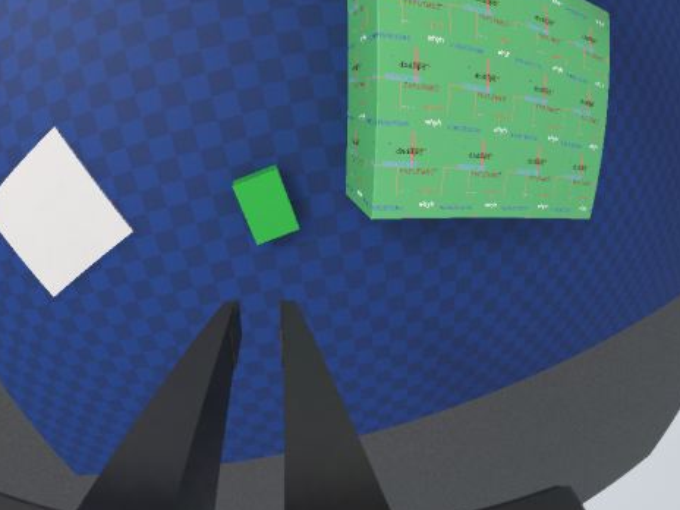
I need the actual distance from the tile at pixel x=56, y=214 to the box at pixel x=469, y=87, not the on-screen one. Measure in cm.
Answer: Just about 31.7 centimeters.
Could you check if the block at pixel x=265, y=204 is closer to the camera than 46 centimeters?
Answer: Yes.
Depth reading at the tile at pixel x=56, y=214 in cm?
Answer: The camera is 23.3 centimeters from the tile at pixel x=56, y=214.
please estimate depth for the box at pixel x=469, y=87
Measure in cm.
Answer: Approximately 21.1 centimeters.
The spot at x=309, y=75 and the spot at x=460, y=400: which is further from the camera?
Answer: It would be the spot at x=460, y=400.
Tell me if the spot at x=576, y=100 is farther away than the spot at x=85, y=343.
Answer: No.
